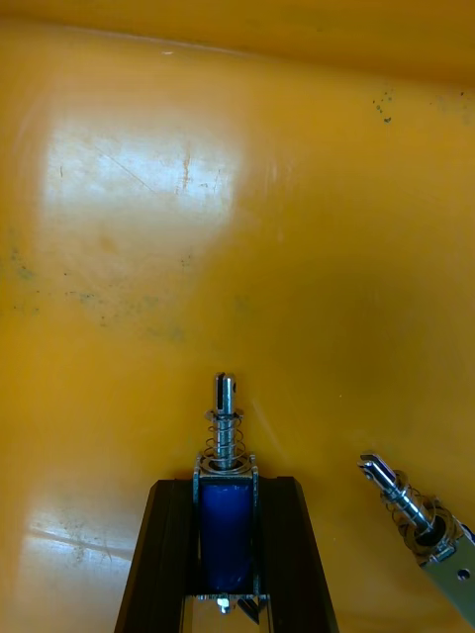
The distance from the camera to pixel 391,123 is ninety-one millimetres.
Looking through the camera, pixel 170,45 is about ninety-two millimetres away.
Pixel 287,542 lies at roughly seventy-nine millimetres from the camera.
